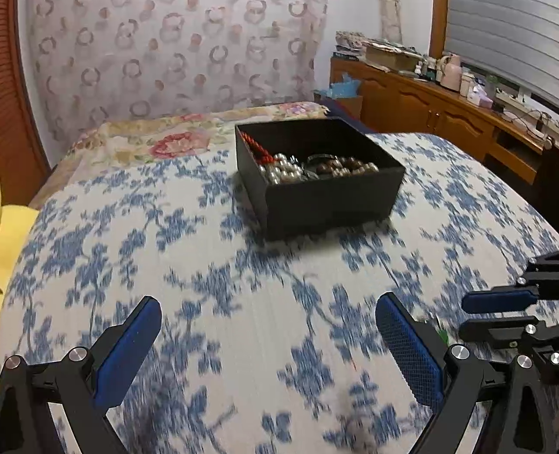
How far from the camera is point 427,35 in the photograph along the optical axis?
1.406 m

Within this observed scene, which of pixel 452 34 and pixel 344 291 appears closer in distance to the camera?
pixel 344 291

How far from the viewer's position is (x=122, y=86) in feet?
4.936

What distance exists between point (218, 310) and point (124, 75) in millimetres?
2030

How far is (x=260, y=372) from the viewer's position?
141mm

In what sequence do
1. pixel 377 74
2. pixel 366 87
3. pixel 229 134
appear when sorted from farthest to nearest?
1. pixel 366 87
2. pixel 377 74
3. pixel 229 134

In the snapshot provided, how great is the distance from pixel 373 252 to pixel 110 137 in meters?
1.242

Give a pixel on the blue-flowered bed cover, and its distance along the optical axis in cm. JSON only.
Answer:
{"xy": [226, 274], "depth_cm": 19.5}

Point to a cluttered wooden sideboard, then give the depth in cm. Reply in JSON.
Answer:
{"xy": [444, 100], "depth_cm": 117.8}

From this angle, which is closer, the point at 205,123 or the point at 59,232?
the point at 59,232

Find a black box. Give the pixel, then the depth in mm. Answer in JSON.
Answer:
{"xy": [335, 196], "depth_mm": 207}

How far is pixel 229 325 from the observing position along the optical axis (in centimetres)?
16.4

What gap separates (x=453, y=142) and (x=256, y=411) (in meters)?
1.577

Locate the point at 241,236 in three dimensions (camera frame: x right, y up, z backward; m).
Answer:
(-0.032, -0.008, -0.227)

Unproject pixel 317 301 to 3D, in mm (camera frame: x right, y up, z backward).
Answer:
(27, -52, -181)

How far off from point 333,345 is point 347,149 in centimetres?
22.0

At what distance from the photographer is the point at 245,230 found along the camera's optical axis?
0.761 feet

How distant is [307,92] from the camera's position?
2.091 m

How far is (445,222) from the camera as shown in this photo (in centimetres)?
25.1

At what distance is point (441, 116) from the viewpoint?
122.6 centimetres
